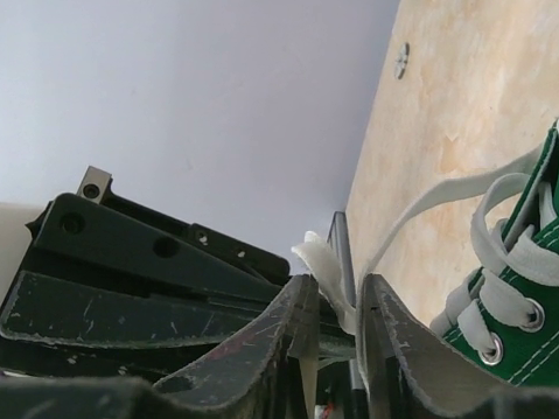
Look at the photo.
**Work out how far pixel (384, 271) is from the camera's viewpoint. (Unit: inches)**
~19.0 in

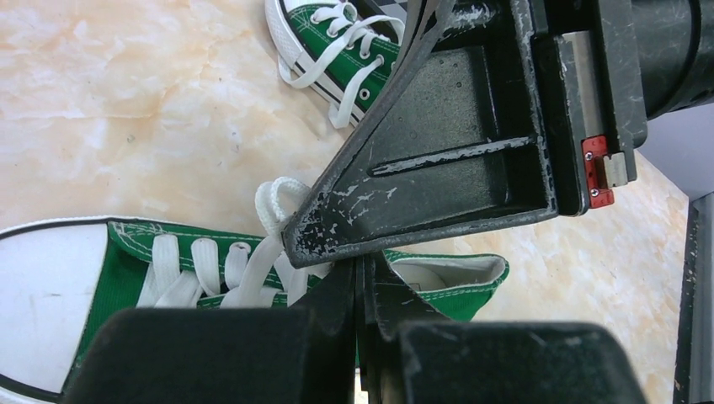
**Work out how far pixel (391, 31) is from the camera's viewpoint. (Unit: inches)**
~12.3 in

